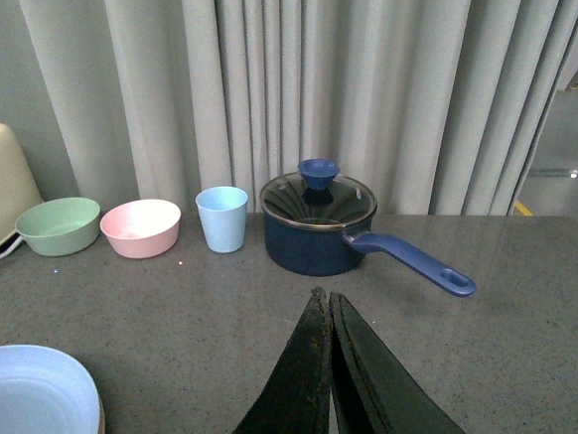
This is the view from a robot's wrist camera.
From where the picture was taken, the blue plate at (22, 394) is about 14.6in away.
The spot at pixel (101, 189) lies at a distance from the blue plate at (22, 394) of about 15.7in.
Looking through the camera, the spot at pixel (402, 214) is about 29.2in away.
